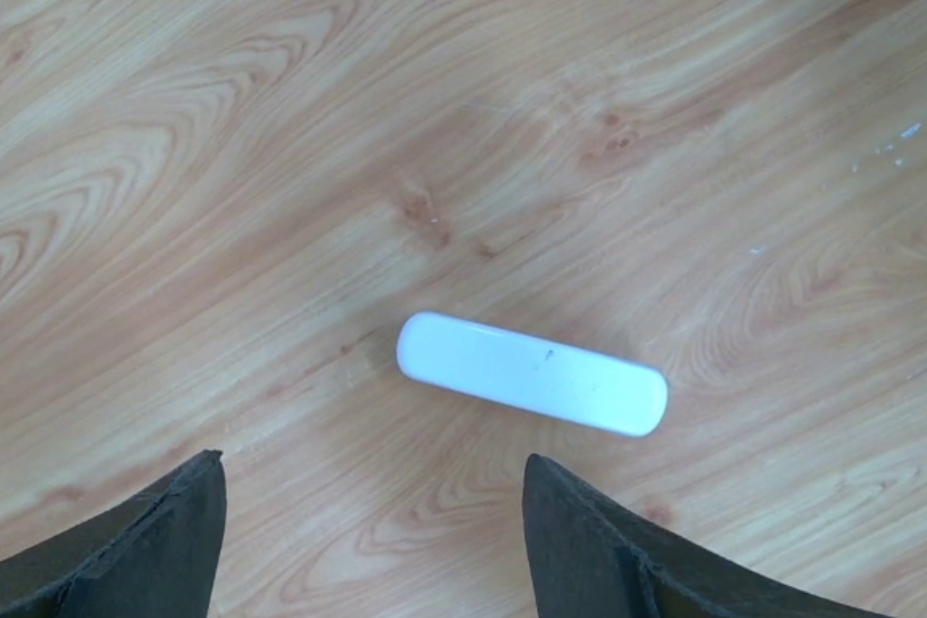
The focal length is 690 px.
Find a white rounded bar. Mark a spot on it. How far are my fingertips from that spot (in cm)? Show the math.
Where the fingertips would meet: pixel (371, 467), depth ≈ 14.9 cm
White rounded bar: pixel (531, 373), depth ≈ 26.2 cm
Ahead = object depth − fingertip depth = 26.2 − 14.9 = 11.3 cm
Right of the fingertips ≈ 6.0 cm
Down from the fingertips ≈ -2.3 cm
Distance = √(ahead² + right² + down²) = √(11.3² + 6.0² + (-2.3)²) = 13.0 cm
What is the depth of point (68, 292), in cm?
31.9
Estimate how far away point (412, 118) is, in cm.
30.3
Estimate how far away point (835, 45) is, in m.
0.289
